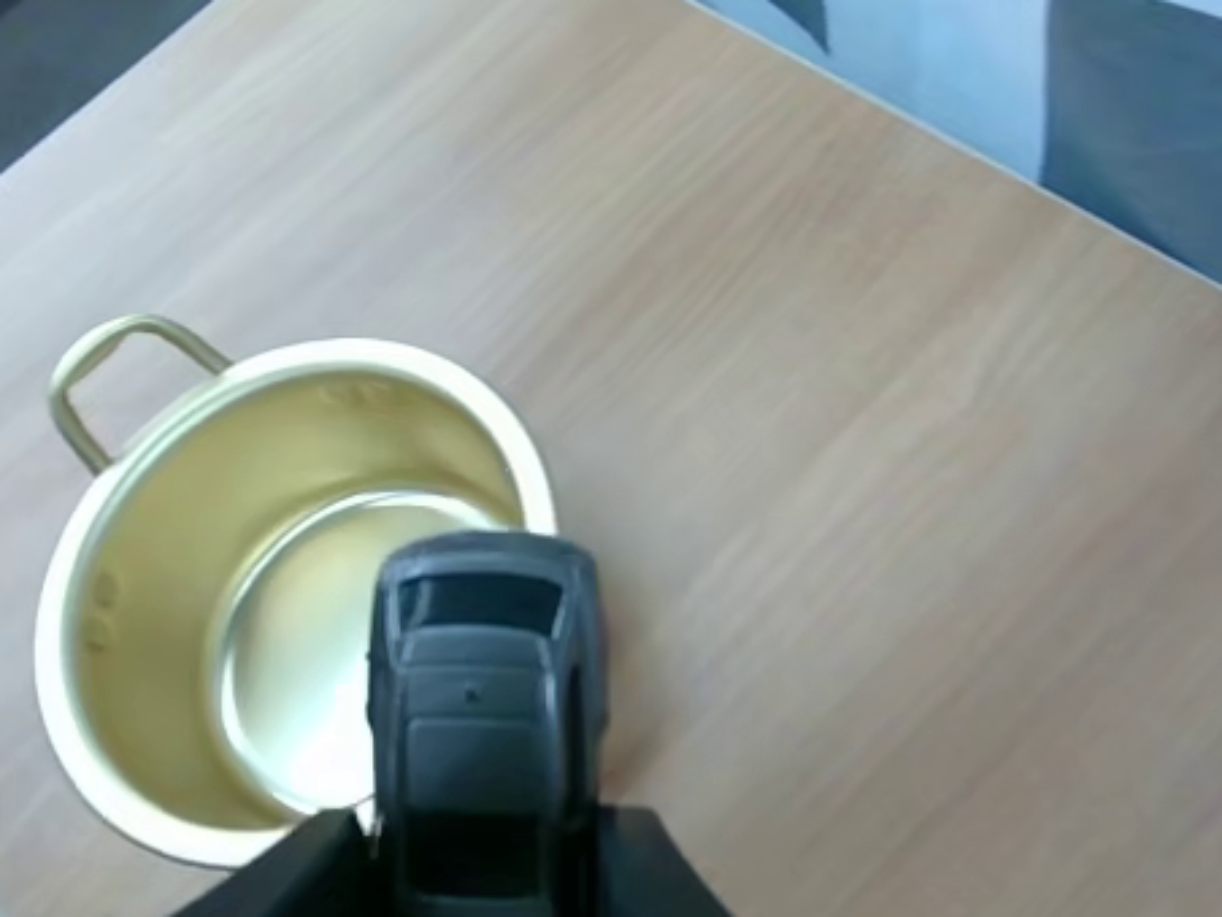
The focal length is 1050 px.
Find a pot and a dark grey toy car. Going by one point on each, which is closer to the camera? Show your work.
Pot: at (139, 542), depth ≈ 35.1 cm
Dark grey toy car: at (485, 772), depth ≈ 10.4 cm
Comparison: 10.4 < 35.1
Closer to the camera: dark grey toy car
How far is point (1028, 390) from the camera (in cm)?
35.6
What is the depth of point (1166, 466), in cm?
33.5
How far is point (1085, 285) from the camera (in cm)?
36.7
